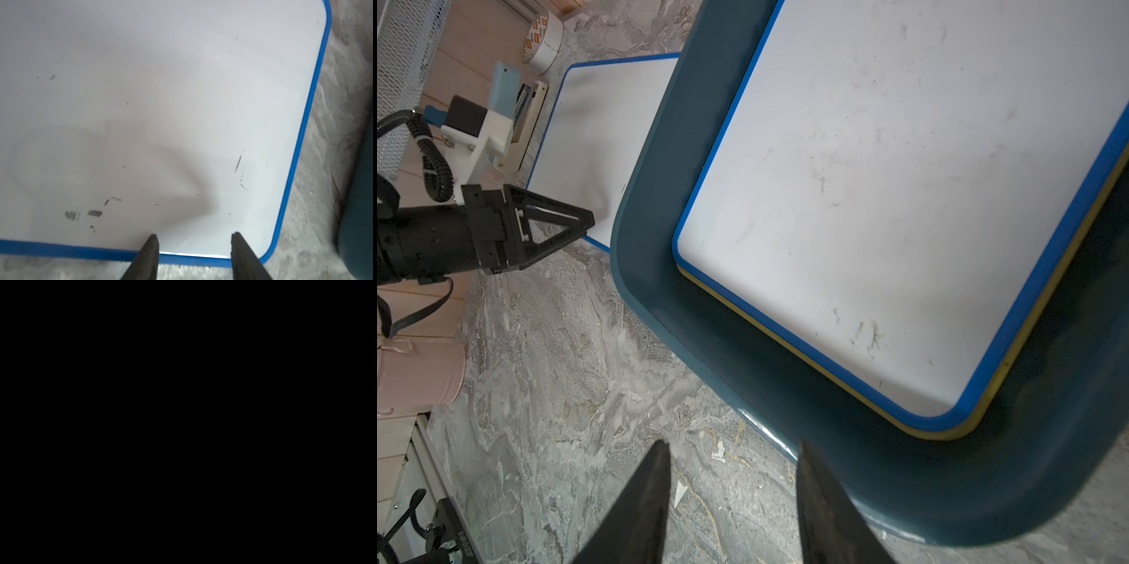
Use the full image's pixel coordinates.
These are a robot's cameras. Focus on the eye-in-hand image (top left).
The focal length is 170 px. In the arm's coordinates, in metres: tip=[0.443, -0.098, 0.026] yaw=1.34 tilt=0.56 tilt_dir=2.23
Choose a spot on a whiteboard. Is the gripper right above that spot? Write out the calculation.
Whiteboard: pixel (141, 96)
Where the gripper would land: (188, 229)
Gap right in the picture ≈ -0.027 m
Gap up in the picture ≈ 0.076 m
Picture right, in the arm's axes = (cos(yaw), sin(yaw)) = (cos(1.34), sin(1.34)) = (0.229, 0.973)
Picture up, in the arm's axes = (-sin(yaw), cos(yaw)) = (-0.973, 0.229)
Move = gap right × picture right + gap up × picture up = -0.027 × (0.229, 0.973) + 0.076 × (-0.973, 0.229) = (-0.080, -0.009) m
New position = tip + move = (0.443, -0.098) + (-0.080, -0.009) = (0.363, -0.107) m
Distance to move = √((-0.080)² + (-0.009)²) = 0.081 m
Lined up (within 0.02 m)? 0.081 ≥ 0.02, so no
